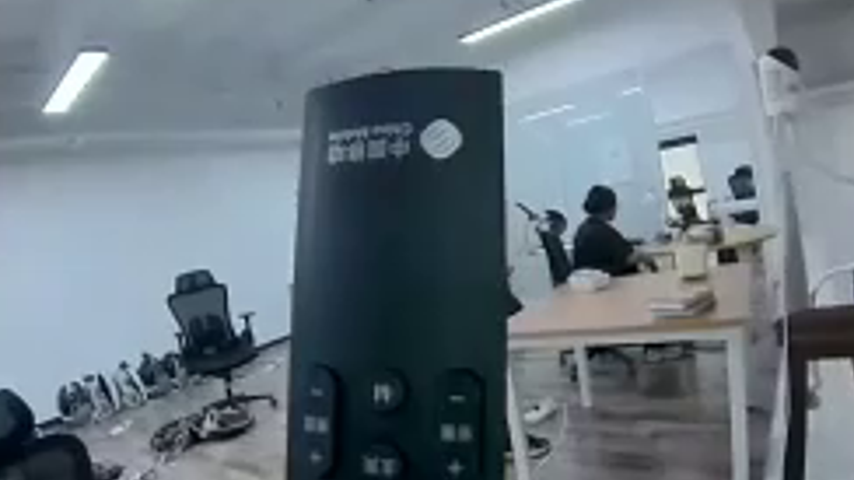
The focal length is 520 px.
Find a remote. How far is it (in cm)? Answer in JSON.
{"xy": [404, 204], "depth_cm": 10.1}
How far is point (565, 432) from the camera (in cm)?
273.9
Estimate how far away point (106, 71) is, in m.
4.932
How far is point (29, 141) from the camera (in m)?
4.504
